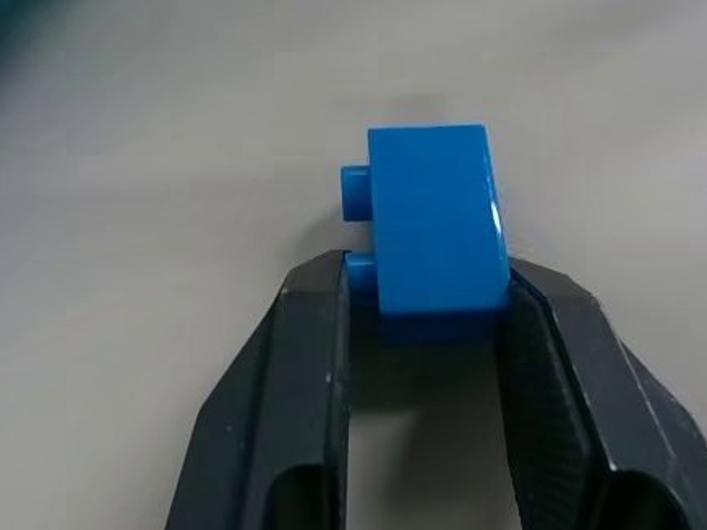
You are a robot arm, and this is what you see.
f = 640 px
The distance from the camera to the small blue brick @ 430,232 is 9 centimeters.
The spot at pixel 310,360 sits 7 centimeters from the camera.
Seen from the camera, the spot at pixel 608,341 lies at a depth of 7 centimeters.
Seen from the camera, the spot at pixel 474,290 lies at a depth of 8 centimeters.
